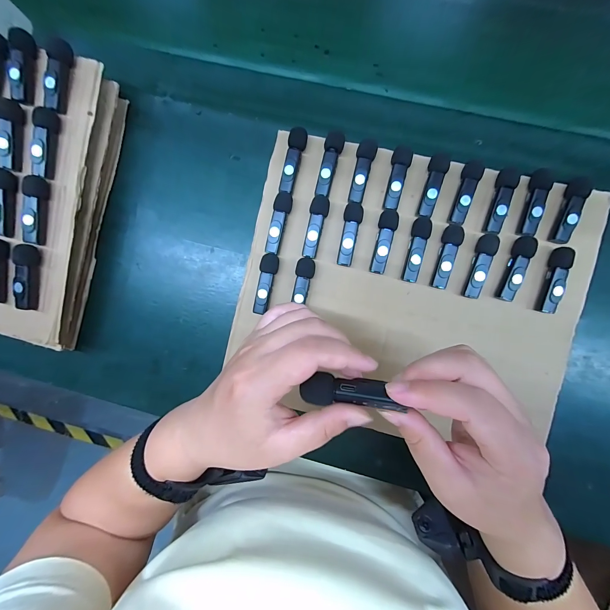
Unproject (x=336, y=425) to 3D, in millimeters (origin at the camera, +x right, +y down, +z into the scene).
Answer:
(18, 70, 167)

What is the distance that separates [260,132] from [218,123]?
4.9cm

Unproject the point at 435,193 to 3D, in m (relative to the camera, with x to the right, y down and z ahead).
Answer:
(0.130, -0.111, 0.285)

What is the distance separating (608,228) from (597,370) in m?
0.144

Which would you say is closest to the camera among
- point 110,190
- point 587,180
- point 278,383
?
point 278,383

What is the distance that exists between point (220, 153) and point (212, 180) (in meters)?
0.031

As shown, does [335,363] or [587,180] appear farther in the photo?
[587,180]

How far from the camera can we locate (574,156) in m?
0.292

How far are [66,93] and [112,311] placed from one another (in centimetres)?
22.2

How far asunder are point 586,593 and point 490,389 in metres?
0.239

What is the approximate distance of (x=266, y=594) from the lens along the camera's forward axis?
0.587ft

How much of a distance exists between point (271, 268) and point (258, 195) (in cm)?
8.5

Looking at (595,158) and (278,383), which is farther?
(595,158)

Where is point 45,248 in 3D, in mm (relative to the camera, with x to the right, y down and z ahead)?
(-267, -58, 296)

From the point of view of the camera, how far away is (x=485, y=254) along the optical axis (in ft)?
0.943

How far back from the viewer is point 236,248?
324 mm

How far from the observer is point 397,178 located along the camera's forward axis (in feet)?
0.953

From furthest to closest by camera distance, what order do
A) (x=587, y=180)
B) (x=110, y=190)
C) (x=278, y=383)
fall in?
1. (x=110, y=190)
2. (x=587, y=180)
3. (x=278, y=383)

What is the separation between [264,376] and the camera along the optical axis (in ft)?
0.512

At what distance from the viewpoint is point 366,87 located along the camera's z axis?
0.319m

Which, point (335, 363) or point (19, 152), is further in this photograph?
point (19, 152)

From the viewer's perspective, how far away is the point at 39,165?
0.279 metres

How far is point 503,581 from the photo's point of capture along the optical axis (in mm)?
205
